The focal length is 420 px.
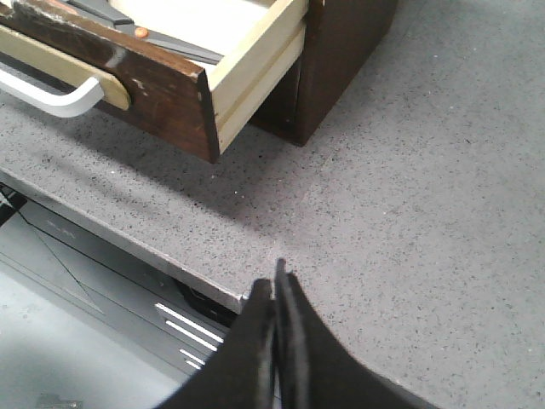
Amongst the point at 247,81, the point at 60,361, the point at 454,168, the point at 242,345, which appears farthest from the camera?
the point at 60,361

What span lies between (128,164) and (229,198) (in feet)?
0.363

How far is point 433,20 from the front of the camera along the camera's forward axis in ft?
1.885

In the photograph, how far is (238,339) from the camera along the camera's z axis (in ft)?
0.267

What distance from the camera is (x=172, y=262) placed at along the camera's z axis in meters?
0.365

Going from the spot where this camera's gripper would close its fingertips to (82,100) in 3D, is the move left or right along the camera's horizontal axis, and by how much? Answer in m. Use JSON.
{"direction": "left", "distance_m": 0.121}

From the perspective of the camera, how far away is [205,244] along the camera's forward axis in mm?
373

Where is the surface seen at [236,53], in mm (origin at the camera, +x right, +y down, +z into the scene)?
(-20, -86, 257)

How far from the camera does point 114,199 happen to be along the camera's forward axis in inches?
15.61

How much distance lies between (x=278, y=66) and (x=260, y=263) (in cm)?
16.4

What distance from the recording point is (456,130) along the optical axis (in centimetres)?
45.9

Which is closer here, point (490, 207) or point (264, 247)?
point (264, 247)

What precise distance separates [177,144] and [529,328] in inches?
12.20

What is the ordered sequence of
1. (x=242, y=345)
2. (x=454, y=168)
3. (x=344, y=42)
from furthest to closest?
(x=454, y=168) > (x=344, y=42) > (x=242, y=345)

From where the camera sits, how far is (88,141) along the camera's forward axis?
1.428ft

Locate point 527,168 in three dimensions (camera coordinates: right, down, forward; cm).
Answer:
(26.3, -2.7, 43.2)

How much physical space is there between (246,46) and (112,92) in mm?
92

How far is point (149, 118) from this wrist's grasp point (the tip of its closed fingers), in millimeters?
203

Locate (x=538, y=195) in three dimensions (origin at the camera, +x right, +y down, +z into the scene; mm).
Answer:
(263, 1, 414)

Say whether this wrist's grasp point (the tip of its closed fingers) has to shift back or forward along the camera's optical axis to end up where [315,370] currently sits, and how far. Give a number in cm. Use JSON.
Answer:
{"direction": "back", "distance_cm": 4.6}

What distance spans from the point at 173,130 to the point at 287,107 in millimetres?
153

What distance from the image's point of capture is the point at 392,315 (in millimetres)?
341

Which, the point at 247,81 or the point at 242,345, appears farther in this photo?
the point at 247,81

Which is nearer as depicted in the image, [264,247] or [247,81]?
[247,81]

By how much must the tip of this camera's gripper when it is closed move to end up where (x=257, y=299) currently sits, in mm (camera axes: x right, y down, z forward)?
(-6, -7, -18)

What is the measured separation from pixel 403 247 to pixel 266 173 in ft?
0.479

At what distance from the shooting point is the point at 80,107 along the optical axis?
10.58 inches
